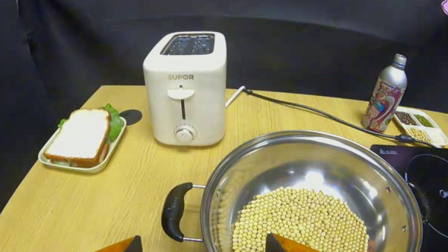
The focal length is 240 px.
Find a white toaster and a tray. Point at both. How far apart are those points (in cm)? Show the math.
White toaster: at (185, 63), depth ≈ 31.4 cm
Tray: at (56, 166), depth ≈ 33.2 cm
Offset across the image ≈ 26.8 cm
Depth offset = 33.2 − 31.4 = 1.8 cm
Total distance = √(offset across the image² + depth offset²) = √(26.8² + 1.8²) = 26.9 cm
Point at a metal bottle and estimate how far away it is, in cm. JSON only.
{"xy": [391, 82], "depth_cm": 35.1}
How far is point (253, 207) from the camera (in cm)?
29.4
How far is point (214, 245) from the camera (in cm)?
20.1
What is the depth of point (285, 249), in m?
0.121
